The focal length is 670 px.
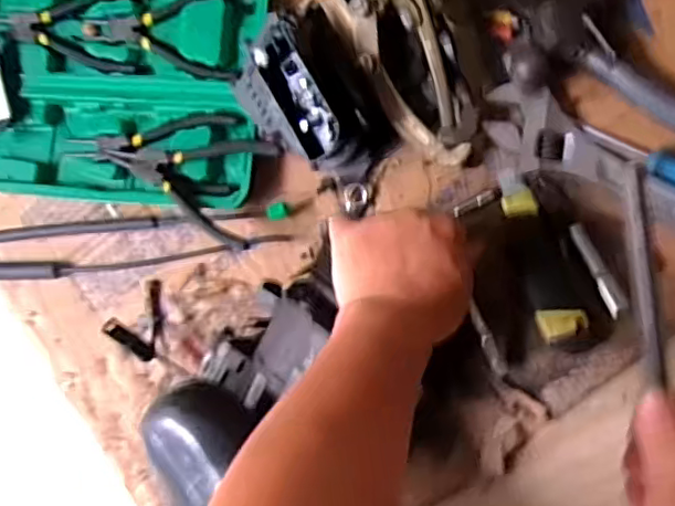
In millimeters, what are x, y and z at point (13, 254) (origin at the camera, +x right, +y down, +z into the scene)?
(-314, 3, 667)

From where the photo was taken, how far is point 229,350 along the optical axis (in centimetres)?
51.8

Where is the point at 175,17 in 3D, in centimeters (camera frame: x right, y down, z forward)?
(-15.0, -21.7, 64.2)

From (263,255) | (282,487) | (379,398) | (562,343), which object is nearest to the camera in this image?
(282,487)

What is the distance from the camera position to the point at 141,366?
628 mm

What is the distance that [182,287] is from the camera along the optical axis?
62.5cm

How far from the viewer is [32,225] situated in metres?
0.652

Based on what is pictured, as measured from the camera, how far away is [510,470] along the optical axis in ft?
1.835

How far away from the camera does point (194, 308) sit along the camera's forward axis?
623 mm

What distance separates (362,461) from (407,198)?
1.089ft

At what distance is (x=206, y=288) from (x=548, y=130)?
0.331 m

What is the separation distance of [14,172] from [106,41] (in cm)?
15.2

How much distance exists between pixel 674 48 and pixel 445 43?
0.612 ft

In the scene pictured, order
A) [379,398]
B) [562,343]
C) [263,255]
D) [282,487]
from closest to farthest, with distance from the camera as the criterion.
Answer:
[282,487] → [379,398] → [562,343] → [263,255]

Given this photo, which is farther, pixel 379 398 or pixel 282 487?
pixel 379 398

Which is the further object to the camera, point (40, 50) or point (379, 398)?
point (40, 50)

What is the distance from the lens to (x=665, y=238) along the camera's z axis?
53.4 centimetres

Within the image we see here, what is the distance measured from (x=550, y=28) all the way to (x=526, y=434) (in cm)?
32.8

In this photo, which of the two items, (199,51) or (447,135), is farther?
(199,51)

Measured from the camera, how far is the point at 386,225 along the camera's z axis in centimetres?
43.4

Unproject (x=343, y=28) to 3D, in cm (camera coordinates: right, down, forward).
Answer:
(0.5, -19.0, 58.3)

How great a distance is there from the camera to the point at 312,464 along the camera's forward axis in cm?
27.1

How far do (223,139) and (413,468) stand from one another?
33.2 cm
